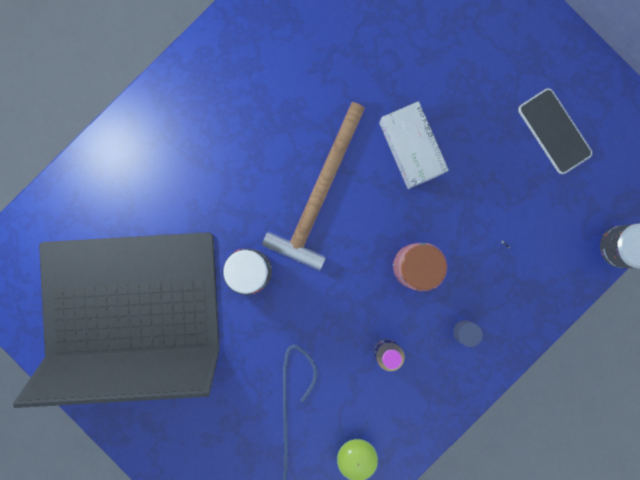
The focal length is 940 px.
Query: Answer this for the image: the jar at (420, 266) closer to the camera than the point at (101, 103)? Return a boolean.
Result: True
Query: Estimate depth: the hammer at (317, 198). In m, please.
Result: Maybe 1.63 m.
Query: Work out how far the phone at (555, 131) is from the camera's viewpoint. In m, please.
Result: The depth is 1.65 m.
